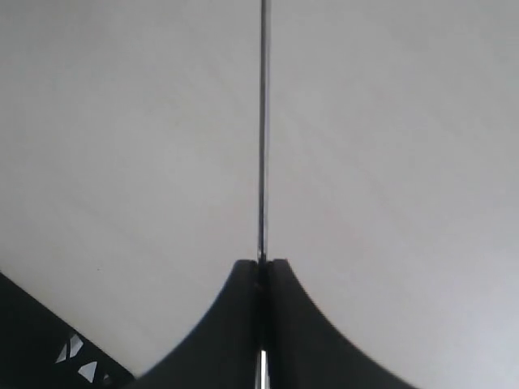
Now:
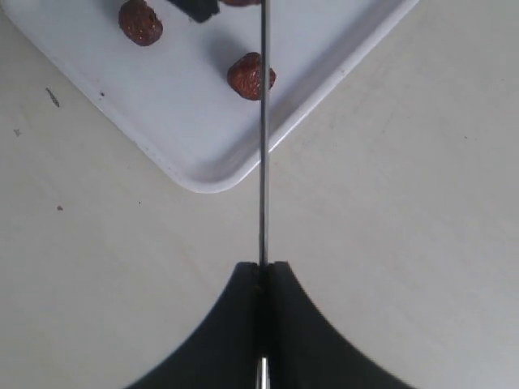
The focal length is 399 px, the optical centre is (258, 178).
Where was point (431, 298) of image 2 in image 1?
[459, 95]
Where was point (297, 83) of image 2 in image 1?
out of view
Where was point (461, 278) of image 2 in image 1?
[493, 73]
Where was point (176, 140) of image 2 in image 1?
out of view
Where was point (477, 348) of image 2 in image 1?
[500, 150]
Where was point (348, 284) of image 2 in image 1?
[372, 81]
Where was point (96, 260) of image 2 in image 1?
[97, 51]
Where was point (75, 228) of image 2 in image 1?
[71, 13]
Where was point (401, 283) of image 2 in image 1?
[430, 78]
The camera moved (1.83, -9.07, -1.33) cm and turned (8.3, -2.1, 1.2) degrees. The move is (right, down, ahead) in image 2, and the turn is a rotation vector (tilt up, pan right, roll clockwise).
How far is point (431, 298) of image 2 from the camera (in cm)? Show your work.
Match in image 1: (459, 95)
Lens distortion: small
With the camera's turn undone = (459, 95) rotated by (-8.3, 2.1, -1.2) degrees = (472, 149)
Parallax in y = 149 - 298 = -149 px
Pixels from centre = 149 - 178 = -29 px
Depth = (focal length * move down - pixels from centre * move ahead) / parallax = (399 * (-9.07) - (-29) * (-1.33)) / (-149) = (-3618.93 - 38.57) / (-149) = -3657.5 / (-149) = 24.5 cm
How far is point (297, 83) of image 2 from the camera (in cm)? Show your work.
Match in image 1: out of view, so can't triangulate
Depth by eye: about 24.4 cm
